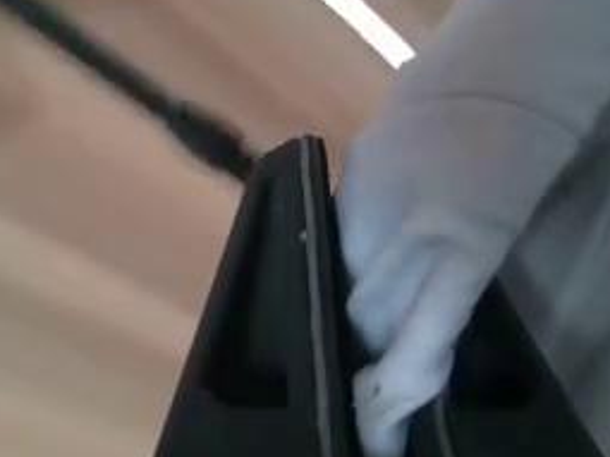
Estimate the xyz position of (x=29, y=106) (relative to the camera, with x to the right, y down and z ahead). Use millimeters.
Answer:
(-279, -125, 790)

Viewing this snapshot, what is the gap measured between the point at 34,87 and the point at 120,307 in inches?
11.88

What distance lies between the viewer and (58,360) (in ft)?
3.297

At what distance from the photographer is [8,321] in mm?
947

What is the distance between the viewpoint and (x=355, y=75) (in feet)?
2.792

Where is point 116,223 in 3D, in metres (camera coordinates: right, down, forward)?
(-0.214, -0.007, 0.885)

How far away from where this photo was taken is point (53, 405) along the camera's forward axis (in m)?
1.042

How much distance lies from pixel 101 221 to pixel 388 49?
364 millimetres

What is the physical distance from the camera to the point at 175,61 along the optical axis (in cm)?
80.7

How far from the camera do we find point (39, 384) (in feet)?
3.318

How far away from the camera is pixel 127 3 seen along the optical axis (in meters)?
0.759

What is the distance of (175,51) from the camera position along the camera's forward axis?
80.4 cm

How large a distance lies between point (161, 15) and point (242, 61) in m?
0.104

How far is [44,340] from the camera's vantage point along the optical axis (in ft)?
3.221

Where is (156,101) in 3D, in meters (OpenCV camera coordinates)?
(-0.096, -0.083, 0.507)
